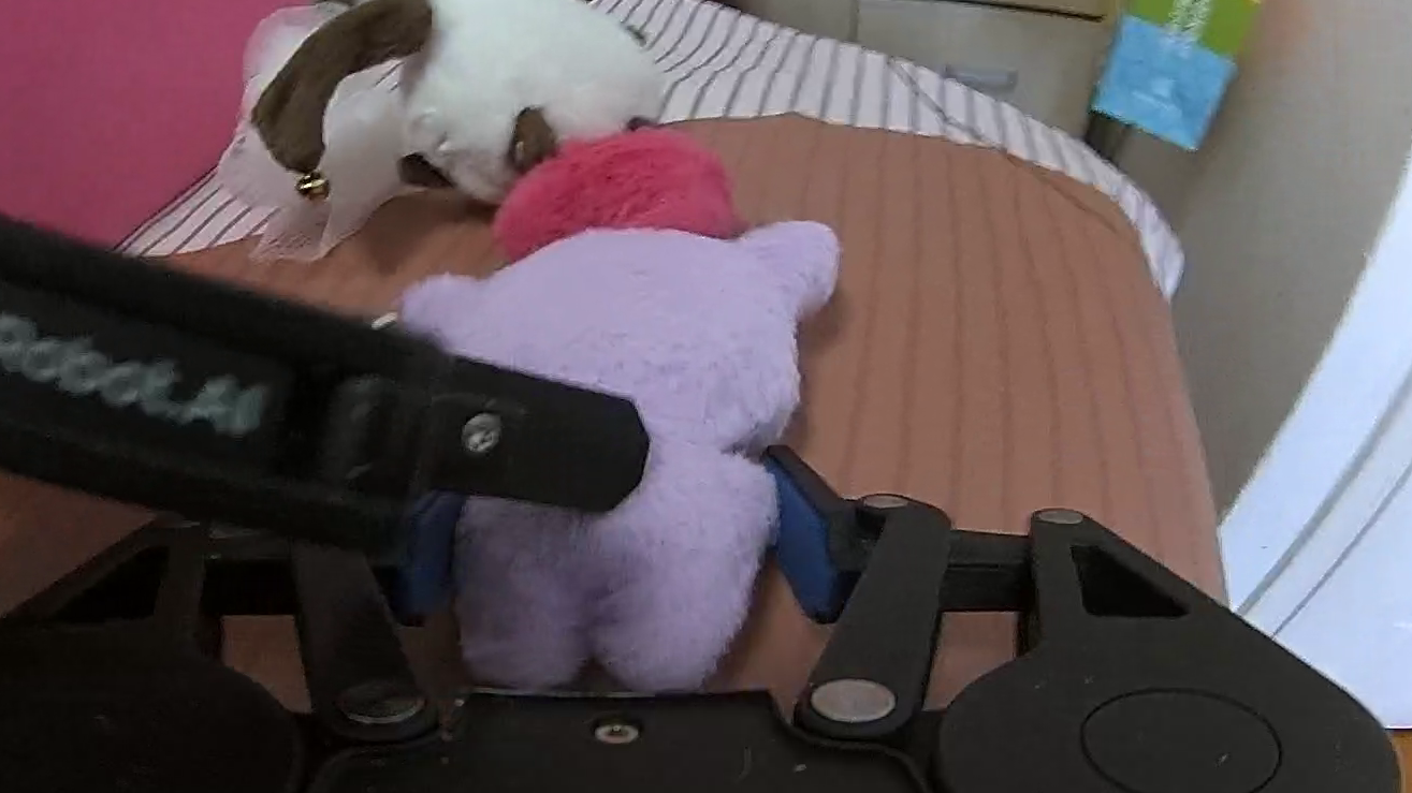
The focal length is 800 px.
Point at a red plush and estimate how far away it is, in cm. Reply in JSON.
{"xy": [648, 178], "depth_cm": 18.7}
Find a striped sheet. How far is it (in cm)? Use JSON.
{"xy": [725, 62], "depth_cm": 36.1}
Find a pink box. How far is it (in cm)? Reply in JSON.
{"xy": [57, 76], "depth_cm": 21.1}
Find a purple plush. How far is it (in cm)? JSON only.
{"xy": [666, 319], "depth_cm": 13.7}
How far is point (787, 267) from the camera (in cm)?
15.9
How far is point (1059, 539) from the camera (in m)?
0.081
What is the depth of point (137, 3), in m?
0.237
